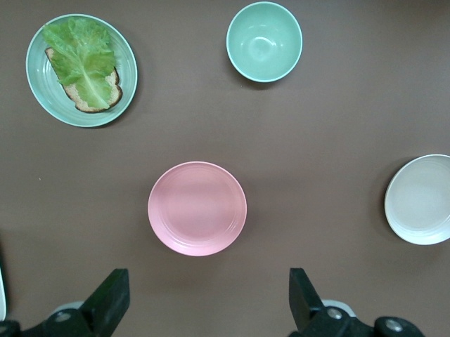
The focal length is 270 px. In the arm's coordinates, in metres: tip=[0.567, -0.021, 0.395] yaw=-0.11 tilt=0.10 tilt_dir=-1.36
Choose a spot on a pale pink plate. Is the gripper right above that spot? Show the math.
Pale pink plate: pixel (197, 208)
Where the gripper would land: (215, 167)
Offset right in the picture ~ -0.040 m
Offset up in the picture ~ -0.089 m
Picture right, in the arm's axes = (cos(yaw), sin(yaw)) = (cos(-0.11), sin(-0.11)) = (0.994, -0.110)
Picture up, in the arm's axes = (-sin(yaw), cos(yaw)) = (0.110, 0.994)
Move = offset right * picture right + offset up * picture up = -0.040 * (0.994, -0.110) + (-0.089) * (0.110, 0.994) = (-0.050, -0.084) m
Goal = tip + move = (0.567, -0.021) + (-0.050, -0.084) = (0.517, -0.105) m
Distance to move = sqrt((-0.050)**2 + (-0.084)**2) = 0.098 m
Lined up (within 0.02 m)? 0.098 >= 0.02, so no
